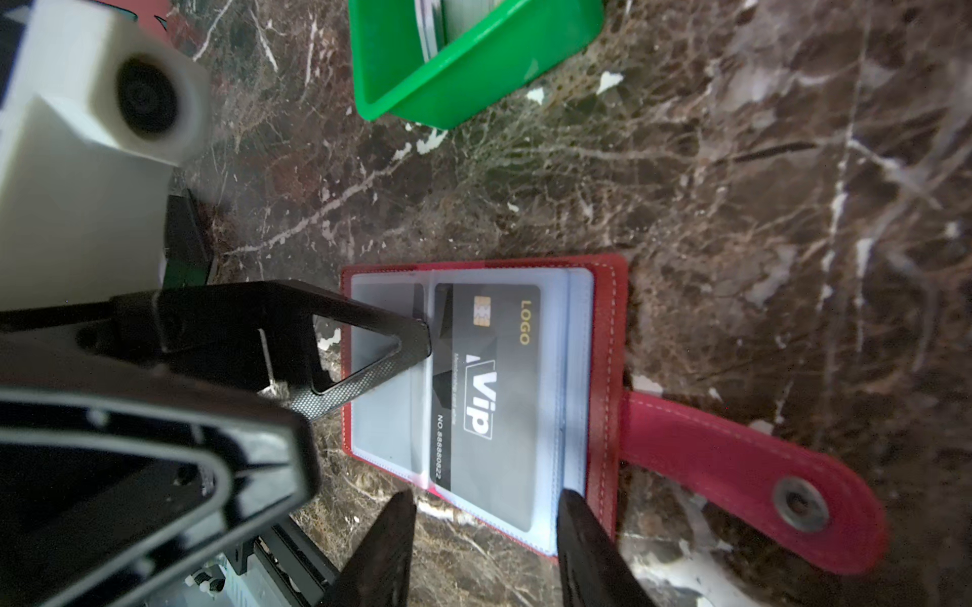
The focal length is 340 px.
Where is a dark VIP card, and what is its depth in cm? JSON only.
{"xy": [487, 317], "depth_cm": 13.4}
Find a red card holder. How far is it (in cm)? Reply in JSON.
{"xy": [609, 266], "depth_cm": 11.0}
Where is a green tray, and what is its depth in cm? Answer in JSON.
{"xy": [531, 32], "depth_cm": 10.6}
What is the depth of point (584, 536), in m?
0.07
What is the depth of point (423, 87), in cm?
11.8
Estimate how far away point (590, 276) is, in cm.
11.1
